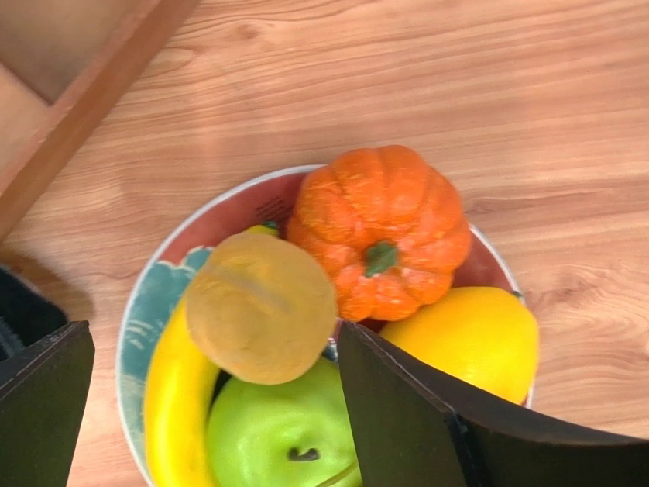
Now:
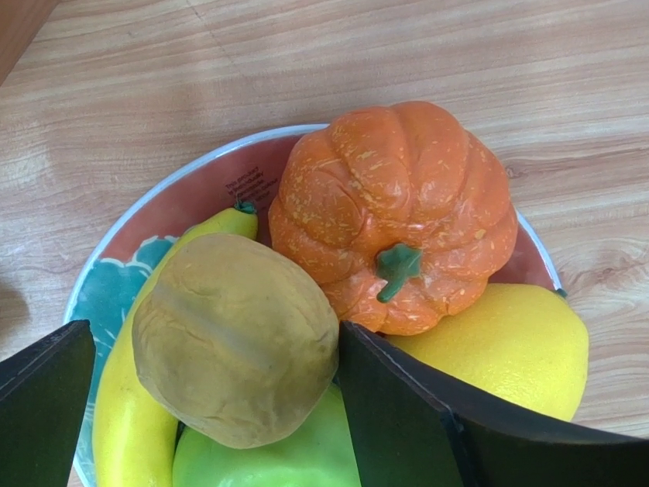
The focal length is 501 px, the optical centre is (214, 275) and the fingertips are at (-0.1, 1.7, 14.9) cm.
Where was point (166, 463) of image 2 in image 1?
[202, 422]
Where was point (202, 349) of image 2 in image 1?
[239, 299]
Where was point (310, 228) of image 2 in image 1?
[316, 230]
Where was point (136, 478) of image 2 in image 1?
[178, 432]
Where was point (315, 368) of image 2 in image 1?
[320, 315]
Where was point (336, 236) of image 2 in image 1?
[335, 235]
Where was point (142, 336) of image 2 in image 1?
[195, 294]
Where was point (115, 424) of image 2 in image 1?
[165, 386]
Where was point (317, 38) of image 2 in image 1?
[326, 106]
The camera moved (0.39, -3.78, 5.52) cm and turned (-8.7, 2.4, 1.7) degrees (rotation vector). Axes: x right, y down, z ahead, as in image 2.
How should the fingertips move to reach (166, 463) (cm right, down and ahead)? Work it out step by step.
Match in image 1: (202, 422)
Lens distortion: small
Without the rotation = (202, 422) rotated by (8.7, -2.4, -1.7) degrees = (185, 343)
Parallax in y = 343 - 463 = -120 px
Pixels from centre = 343 - 275 = 68 px
Depth = (focal length × move down - pixels from centre × move ahead) / parallax = (501 × (-3.78) - 68 × 5.52) / (-120) = (-1893.78 - 375.36) / (-120) = -2269.14 / (-120) = 18.9 cm
Right of the camera = (x - centre x) × depth / focal length = (166 - 214) × 18.9 / 501 = -1.8 cm
Down from the camera = (y - centre y) × depth / focal length = (463 - 275) × 18.9 / 501 = 7.1 cm
From the fingertips = (right, down, depth) - fingertips = (-1.8, 7.1, 18.9) - (-0.1, 1.7, 14.9) = (-1.7, 5.4, 4.0) cm
Between the fingers? no
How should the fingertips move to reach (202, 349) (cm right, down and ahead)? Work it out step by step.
Match in image 1: (239, 299)
Lens distortion: small
Without the rotation = (239, 299) rotated by (8.7, -2.4, -1.7) degrees = (218, 222)
Parallax in y = 222 - 349 = -127 px
Pixels from centre = 222 - 275 = -53 px
Depth = (focal length × move down - pixels from centre × move ahead) / parallax = (501 × (-3.78) - (-53) × 5.52) / (-127) = (-1893.78 - (-292.56)) / (-127) = -1601.22 / (-127) = 12.6 cm
Right of the camera = (x - centre x) × depth / focal length = (202 - 214) × 12.6 / 501 = -0.3 cm
Down from the camera = (y - centre y) × depth / focal length = (349 - 275) × 12.6 / 501 = 1.9 cm
From the fingertips = (right, down, depth) - fingertips = (-0.3, 1.9, 12.6) - (-0.1, 1.7, 14.9) = (-0.2, 0.2, -2.3) cm
Between the fingers? maybe
